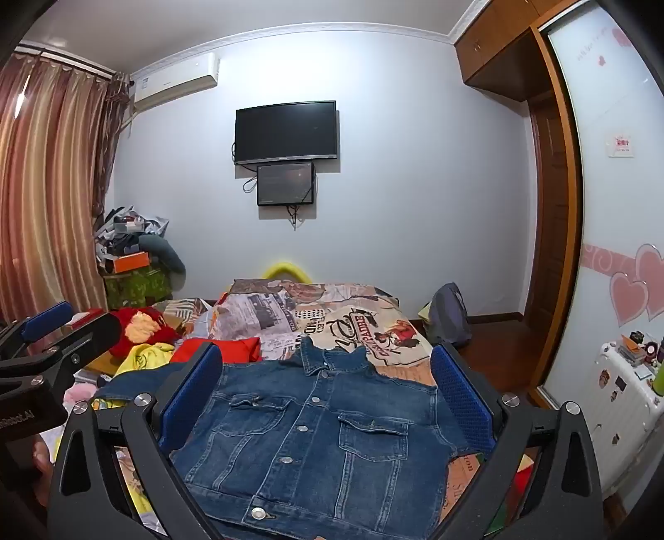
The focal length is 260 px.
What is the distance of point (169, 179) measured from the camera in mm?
1693

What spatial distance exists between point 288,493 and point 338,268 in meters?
1.66

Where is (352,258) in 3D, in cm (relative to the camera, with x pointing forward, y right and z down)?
(181.6, 20.4, -12.2)

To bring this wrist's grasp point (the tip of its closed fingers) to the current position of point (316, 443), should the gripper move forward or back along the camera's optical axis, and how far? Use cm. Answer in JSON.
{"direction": "forward", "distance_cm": 19.9}

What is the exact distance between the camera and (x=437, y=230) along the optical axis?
1.74 metres

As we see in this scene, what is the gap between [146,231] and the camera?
159.2 cm

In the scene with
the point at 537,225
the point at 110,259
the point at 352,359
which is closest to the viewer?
the point at 352,359

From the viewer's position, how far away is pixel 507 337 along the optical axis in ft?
5.30

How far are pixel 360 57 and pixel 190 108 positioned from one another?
140.3cm

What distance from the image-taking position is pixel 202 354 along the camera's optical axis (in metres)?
0.09

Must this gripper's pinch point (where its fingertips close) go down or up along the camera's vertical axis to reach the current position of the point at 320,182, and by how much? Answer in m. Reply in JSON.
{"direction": "up", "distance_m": 0.680}

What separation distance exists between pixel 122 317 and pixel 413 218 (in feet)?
5.92

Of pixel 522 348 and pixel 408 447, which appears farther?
pixel 522 348

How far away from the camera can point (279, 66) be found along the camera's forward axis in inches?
57.08

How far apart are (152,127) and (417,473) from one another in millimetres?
2609

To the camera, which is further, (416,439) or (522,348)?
(522,348)

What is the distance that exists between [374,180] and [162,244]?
1.62 m

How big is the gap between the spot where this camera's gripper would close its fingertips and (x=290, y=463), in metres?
0.26

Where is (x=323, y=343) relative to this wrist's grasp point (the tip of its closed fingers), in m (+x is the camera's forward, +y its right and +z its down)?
(0.586, -0.004, 0.158)

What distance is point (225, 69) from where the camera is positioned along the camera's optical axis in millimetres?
1447

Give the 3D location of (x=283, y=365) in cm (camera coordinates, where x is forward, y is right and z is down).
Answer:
(60.1, -10.1, 22.2)

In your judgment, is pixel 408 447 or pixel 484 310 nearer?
pixel 408 447

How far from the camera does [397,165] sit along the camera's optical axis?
5.353 feet

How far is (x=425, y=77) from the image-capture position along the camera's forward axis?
1425 millimetres

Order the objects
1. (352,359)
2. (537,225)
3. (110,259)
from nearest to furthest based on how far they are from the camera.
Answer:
(352,359), (110,259), (537,225)

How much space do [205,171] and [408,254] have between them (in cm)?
164.9

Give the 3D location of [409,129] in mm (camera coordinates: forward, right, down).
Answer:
(1556, 621, -1057)
